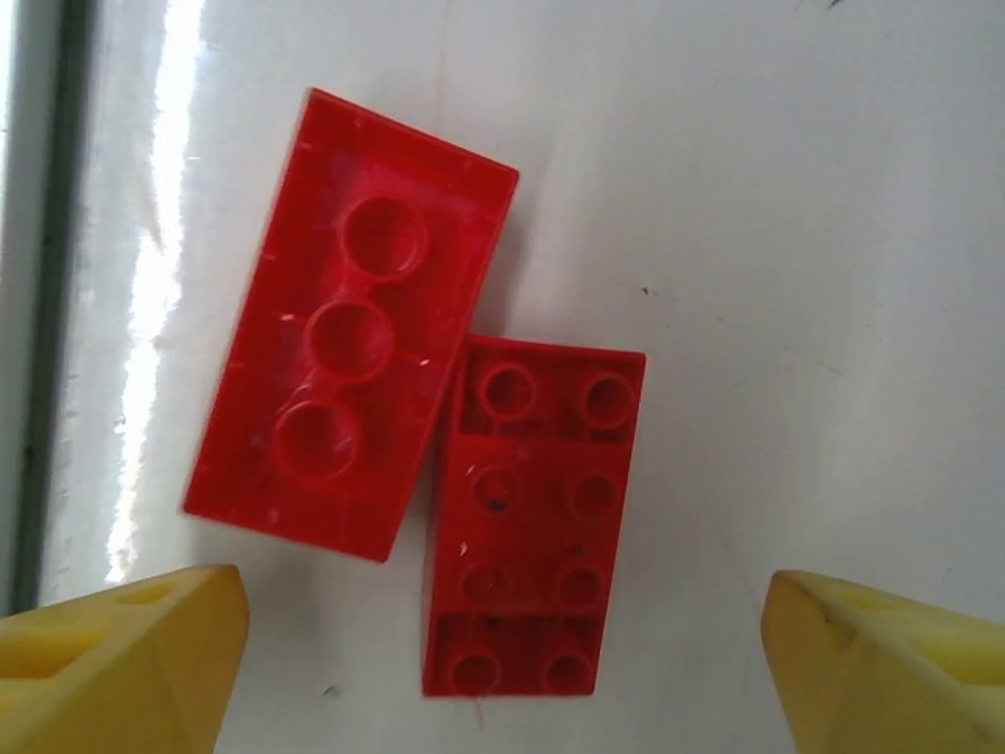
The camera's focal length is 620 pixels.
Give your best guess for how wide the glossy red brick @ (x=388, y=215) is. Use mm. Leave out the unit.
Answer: 31
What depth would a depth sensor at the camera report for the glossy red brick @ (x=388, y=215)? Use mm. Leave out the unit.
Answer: 90
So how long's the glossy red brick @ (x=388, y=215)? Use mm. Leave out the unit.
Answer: 63
